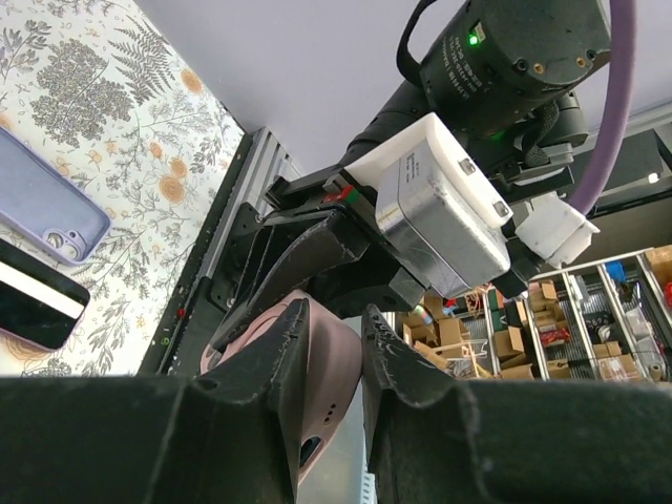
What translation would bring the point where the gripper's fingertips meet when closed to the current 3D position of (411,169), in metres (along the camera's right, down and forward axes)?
(0.025, -0.047, -0.018)

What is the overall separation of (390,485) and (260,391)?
0.029 meters

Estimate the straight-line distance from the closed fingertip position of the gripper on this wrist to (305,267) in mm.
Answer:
48

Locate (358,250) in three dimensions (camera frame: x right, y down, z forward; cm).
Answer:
(0.9, -0.2, 17.4)

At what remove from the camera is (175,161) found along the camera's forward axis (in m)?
0.581

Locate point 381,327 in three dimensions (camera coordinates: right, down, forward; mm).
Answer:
(12, 20, 112)

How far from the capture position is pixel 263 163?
30.31 inches

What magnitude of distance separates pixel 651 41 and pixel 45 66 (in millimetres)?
833

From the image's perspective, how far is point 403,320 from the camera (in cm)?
325.1

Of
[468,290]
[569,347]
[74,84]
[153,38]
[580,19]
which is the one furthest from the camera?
[569,347]

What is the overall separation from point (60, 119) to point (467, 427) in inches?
21.47

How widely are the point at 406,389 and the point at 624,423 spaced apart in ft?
0.138

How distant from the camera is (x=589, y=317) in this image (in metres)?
3.554

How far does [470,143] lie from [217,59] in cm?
64.1

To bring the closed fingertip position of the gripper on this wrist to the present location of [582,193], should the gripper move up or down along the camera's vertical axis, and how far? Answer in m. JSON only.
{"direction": "up", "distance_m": 0.040}

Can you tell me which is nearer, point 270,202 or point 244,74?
point 270,202

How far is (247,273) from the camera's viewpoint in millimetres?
249

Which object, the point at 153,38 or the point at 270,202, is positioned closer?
the point at 270,202

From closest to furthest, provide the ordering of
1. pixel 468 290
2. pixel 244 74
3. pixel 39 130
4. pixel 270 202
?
pixel 468 290 → pixel 270 202 → pixel 39 130 → pixel 244 74

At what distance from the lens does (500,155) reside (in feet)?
0.819

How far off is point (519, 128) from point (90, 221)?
42.6cm

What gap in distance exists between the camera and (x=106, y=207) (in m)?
0.465

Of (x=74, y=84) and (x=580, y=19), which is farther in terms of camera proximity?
(x=74, y=84)

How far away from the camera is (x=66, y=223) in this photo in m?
0.417

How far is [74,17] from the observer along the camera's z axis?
50.0 cm

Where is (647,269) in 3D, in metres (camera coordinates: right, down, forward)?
(2.679, 0.117, 3.499)

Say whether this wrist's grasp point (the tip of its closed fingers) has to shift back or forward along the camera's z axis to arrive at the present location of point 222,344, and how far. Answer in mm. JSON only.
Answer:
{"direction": "forward", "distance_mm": 80}
